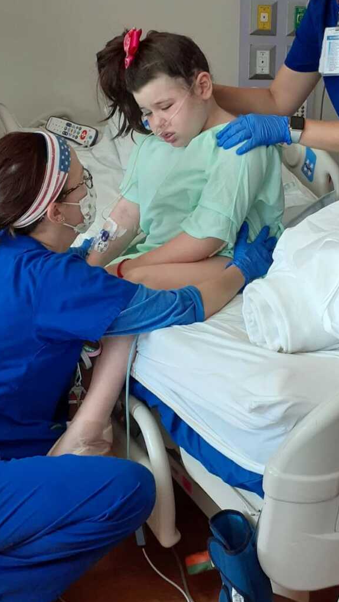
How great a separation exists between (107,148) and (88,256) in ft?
3.51

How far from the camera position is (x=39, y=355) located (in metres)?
1.54

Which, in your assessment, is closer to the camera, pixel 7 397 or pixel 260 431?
pixel 260 431

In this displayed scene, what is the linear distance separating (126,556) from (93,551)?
33 centimetres

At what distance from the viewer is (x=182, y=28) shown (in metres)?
3.15

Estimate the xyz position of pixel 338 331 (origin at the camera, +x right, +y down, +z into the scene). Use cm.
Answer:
(30, 5, 136)

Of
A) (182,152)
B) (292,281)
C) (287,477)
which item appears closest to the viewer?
(287,477)

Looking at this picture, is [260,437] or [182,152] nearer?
[260,437]

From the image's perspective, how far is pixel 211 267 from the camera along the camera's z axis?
5.84 feet

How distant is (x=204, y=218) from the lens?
5.77 feet

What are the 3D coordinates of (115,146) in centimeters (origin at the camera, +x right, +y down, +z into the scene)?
(-20, -57, 288)

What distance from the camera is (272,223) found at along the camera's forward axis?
6.21 feet

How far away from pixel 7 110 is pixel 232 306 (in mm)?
1483

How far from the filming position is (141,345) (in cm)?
161

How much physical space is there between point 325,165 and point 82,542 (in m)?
1.56

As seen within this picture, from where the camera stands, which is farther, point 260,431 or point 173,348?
point 173,348

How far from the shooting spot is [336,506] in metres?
1.27

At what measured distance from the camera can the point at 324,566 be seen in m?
1.31

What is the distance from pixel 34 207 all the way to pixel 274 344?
53 cm

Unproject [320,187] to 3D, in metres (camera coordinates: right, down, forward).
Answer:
(0.52, -0.39, 2.61)

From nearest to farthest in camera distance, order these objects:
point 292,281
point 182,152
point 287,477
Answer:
point 287,477
point 292,281
point 182,152

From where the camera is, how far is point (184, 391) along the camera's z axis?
145cm

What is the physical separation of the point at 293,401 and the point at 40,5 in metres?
2.22
